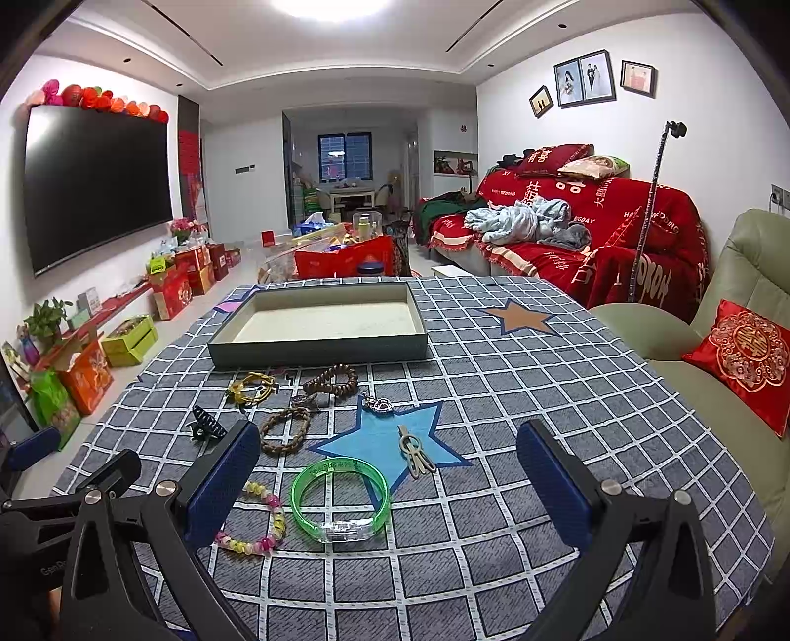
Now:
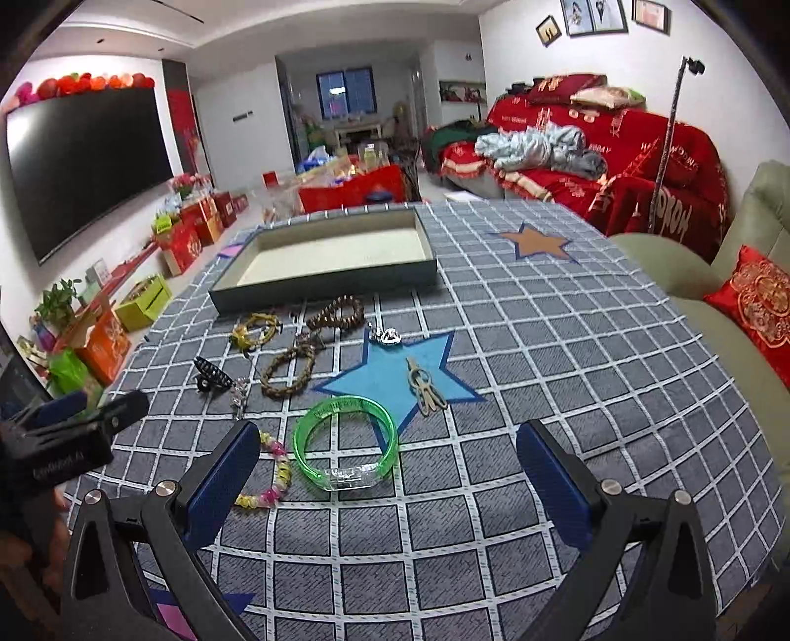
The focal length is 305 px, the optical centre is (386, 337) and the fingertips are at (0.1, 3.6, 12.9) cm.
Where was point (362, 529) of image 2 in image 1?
[356, 578]
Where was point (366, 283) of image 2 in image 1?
[359, 352]
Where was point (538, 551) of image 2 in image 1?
[525, 596]
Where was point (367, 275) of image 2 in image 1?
[360, 345]
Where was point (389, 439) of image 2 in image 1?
[381, 498]
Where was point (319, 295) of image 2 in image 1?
[314, 361]
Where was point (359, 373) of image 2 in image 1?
[353, 437]
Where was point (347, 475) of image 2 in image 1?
[343, 528]
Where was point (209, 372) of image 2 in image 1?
[205, 422]
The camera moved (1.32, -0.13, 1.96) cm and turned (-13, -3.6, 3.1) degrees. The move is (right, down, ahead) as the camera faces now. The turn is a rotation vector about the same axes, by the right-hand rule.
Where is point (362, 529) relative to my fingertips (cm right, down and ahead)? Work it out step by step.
Same point in image 1: (356, 578)
Lens distortion: too large to triangulate
Depth ≈ 15.8 cm
Right of the camera ≈ -1.5 cm
Down from the camera ≈ 11.7 cm
Offset = (right, down, depth) − fingertips = (-1.5, 11.7, 15.8) − (0.1, 3.6, 12.9) = (-1.6, 8.1, 2.9) cm
Would closing now pinch that exact spot? no
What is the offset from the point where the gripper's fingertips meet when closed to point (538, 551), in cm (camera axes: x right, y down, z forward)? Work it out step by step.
Same point in image 1: (525, 596)
Lens distortion: too large to triangulate
Depth ≈ 13.0 cm
Right of the camera ≈ 9.0 cm
Down from the camera ≈ 12.8 cm
Offset = (right, down, depth) − fingertips = (9.0, 12.8, 13.0) − (0.1, 3.6, 12.9) = (8.9, 9.2, 0.1) cm
Would closing now pinch that exact spot? no
